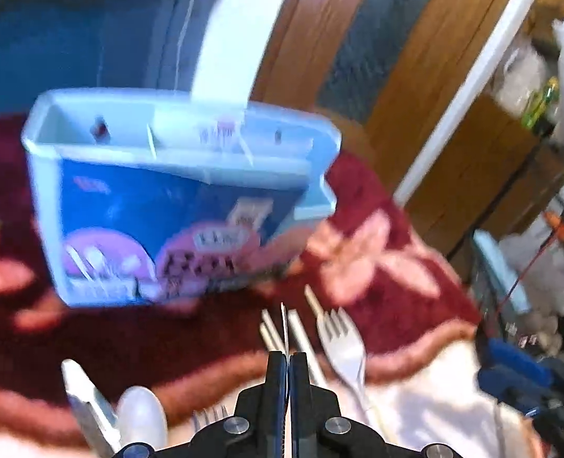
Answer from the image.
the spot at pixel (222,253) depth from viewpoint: 18.9 cm
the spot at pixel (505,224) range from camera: 69.5 cm
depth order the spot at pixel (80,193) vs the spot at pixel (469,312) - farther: the spot at pixel (469,312)
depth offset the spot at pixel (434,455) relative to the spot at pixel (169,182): -8.1 cm
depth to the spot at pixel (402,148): 148.2 cm
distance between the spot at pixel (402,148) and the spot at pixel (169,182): 153.7 cm
